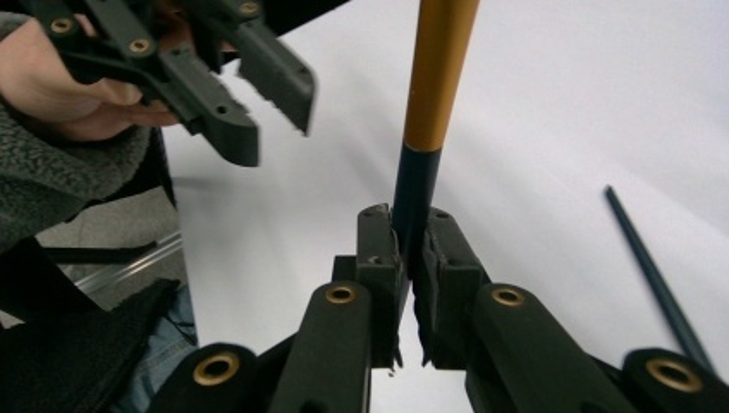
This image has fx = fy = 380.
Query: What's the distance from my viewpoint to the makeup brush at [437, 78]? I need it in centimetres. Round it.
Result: 6
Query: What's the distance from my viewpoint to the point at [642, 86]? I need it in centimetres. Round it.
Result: 27
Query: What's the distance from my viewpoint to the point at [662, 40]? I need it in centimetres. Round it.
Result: 29
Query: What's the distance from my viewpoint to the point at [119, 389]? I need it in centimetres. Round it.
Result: 32
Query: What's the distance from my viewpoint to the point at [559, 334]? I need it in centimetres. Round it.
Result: 6
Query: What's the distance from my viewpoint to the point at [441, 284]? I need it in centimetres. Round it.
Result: 7
